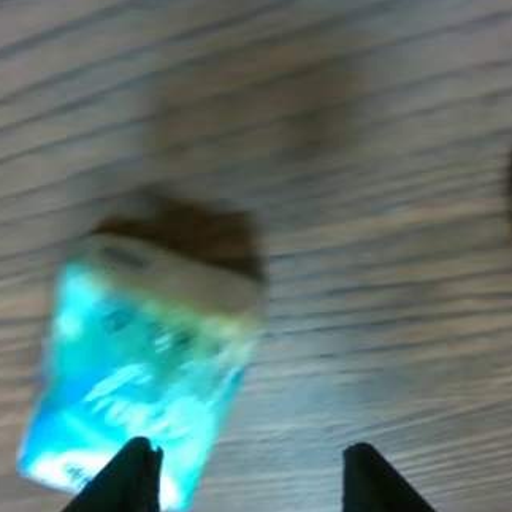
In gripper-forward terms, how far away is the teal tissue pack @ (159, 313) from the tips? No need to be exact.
4 centimeters.
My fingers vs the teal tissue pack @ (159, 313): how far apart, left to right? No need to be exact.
3 centimeters left.
